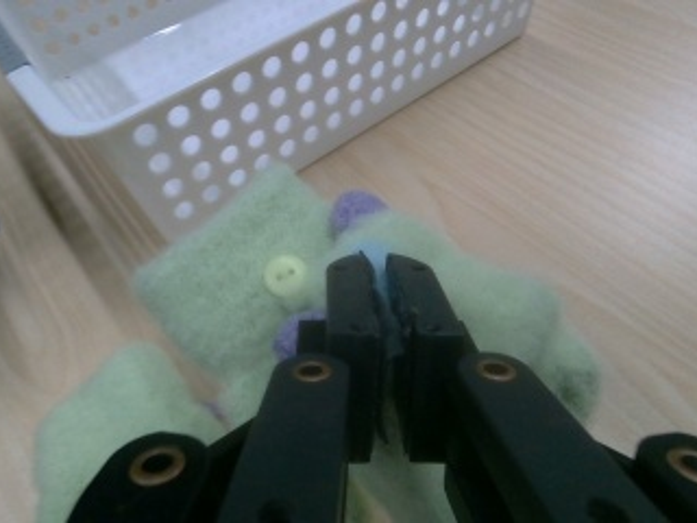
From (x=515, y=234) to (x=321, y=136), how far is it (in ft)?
0.358

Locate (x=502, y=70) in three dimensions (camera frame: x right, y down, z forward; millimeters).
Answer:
(96, -119, 298)

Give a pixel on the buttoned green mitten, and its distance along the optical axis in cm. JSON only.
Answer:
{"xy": [229, 284], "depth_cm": 13.9}

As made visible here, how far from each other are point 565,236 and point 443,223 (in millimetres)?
57

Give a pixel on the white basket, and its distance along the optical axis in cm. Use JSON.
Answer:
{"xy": [327, 75], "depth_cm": 22.1}

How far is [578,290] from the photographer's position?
21.0 cm

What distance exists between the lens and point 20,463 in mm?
182

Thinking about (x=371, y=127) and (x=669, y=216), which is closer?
(x=669, y=216)

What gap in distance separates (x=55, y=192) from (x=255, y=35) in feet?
0.578

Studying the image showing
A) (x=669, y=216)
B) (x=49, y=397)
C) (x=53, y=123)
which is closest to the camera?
(x=53, y=123)

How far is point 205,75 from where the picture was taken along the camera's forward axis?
177mm

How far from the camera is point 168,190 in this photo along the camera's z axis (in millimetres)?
206

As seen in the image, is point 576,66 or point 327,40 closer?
point 327,40

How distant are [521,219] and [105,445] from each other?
0.199 meters

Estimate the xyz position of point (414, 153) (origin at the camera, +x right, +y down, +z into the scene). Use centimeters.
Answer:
(3.6, -5.9, 26.2)

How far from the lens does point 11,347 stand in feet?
0.689

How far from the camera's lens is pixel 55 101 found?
0.173 m

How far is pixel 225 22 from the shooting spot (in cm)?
35.0

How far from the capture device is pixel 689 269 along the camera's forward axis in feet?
0.703
